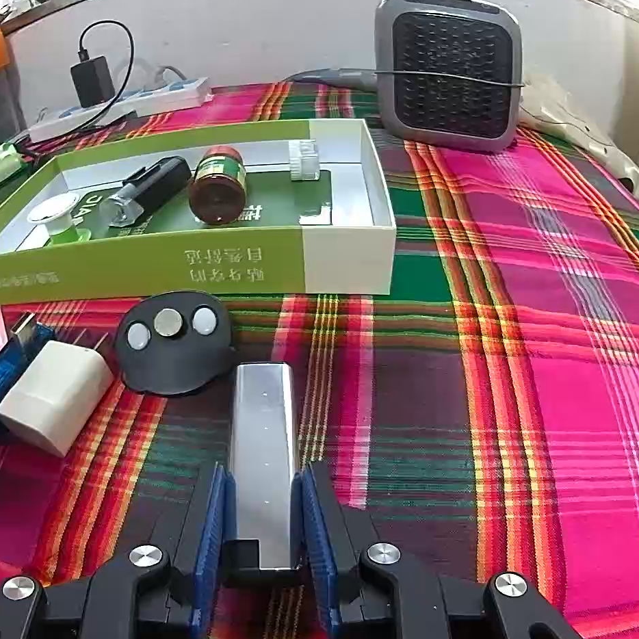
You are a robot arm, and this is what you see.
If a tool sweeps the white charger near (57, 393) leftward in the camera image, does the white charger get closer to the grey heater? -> no
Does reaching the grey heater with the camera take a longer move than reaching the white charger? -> yes
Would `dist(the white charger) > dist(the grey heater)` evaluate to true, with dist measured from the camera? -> no
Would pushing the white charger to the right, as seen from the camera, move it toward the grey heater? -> yes
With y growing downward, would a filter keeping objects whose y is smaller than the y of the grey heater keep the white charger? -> no
